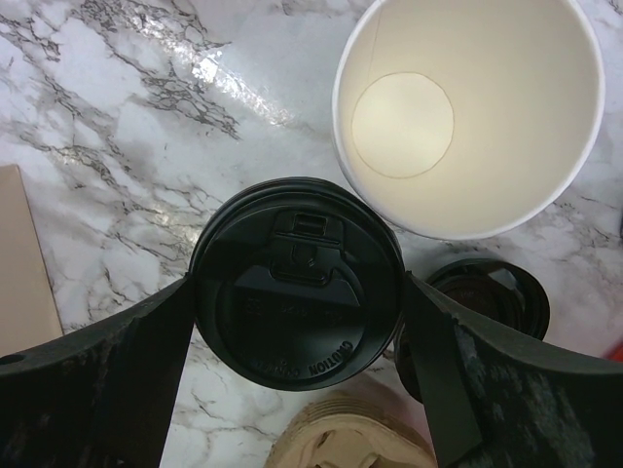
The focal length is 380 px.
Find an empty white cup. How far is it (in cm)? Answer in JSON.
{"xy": [467, 107], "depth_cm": 19.9}
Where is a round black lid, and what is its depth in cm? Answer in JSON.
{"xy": [293, 332], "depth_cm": 15.3}
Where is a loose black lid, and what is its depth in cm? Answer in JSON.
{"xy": [484, 304], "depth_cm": 25.6}
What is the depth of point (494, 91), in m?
0.166
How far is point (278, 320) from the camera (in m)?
0.152
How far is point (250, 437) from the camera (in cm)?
29.9
